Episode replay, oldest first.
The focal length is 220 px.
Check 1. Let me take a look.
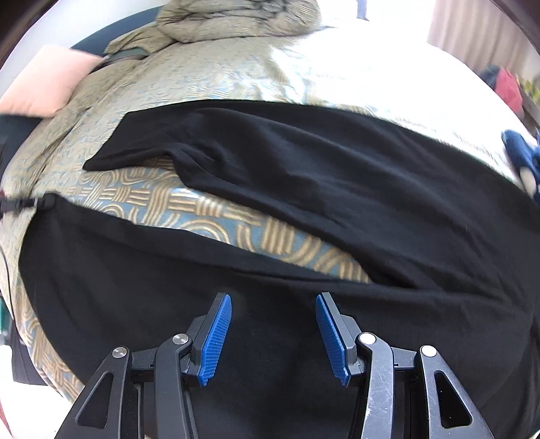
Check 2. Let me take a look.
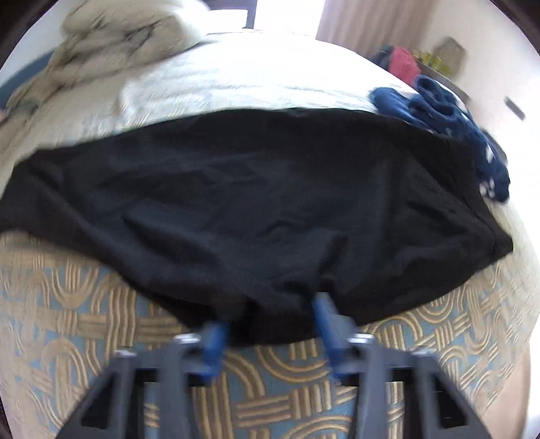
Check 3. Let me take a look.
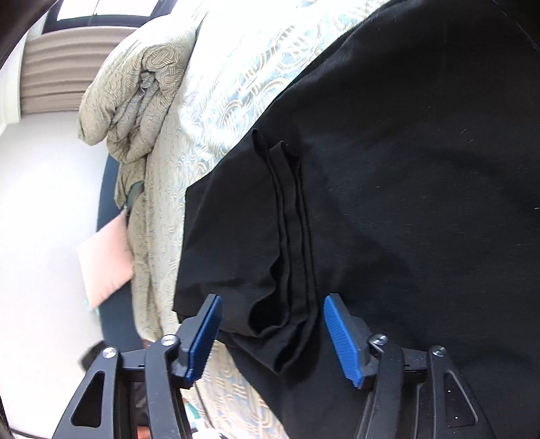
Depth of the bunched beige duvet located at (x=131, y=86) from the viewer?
52.0 centimeters, roughly.

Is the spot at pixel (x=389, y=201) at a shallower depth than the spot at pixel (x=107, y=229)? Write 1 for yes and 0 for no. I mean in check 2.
0

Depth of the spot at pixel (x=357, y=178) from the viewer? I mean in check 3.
I'd estimate 11.1 centimeters.

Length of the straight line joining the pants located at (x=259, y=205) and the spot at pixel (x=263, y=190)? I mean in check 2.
About 1.5 centimeters apart.

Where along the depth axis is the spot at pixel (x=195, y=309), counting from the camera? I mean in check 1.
I'd say 13.1 centimeters.

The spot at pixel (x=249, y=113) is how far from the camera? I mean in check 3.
The depth is 20.8 centimeters.

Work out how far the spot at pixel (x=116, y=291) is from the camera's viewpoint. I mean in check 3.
The depth is 81.2 centimeters.

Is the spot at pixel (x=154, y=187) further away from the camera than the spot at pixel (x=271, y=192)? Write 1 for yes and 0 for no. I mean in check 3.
1

